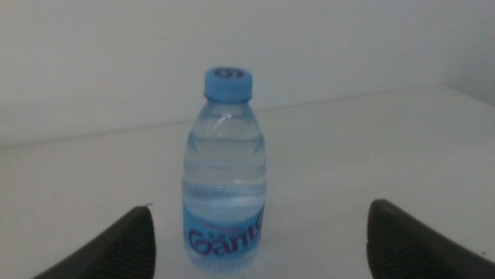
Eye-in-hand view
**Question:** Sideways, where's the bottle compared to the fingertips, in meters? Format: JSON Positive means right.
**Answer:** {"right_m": -0.015}

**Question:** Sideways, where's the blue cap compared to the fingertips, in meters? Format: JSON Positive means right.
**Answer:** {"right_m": -0.016}

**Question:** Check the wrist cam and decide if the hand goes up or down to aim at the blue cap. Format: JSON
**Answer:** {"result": "up"}

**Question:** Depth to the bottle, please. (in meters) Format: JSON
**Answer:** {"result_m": 0.224}

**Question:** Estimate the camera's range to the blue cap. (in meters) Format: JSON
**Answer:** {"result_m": 0.208}

